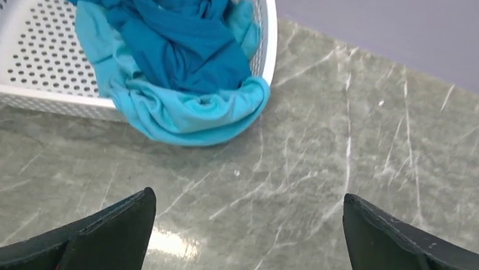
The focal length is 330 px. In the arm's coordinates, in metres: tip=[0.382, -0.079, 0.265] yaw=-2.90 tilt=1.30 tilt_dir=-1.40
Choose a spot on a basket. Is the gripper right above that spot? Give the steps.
Basket: pixel (43, 70)
Spot straight below the gripper: (202, 260)
Error right in the picture ≈ -0.215 m
Error up in the picture ≈ 0.215 m
Picture right, in the arm's axes = (cos(yaw), sin(yaw)) = (cos(-2.90), sin(-2.90)) = (-0.971, -0.239)
Picture up, in the arm's axes = (-sin(yaw), cos(yaw)) = (0.239, -0.971)
Move = error right × picture right + error up × picture up = -0.215 × (-0.971, -0.239) + 0.215 × (0.239, -0.971) = (0.260, -0.157) m
New position = tip + move = (0.382, -0.079) + (0.260, -0.157) = (0.642, -0.236) m
Distance to move = √(0.260² + (-0.157)²) = 0.304 m
Lined up (within 0.02 m)? 0.304 ≥ 0.02, so no
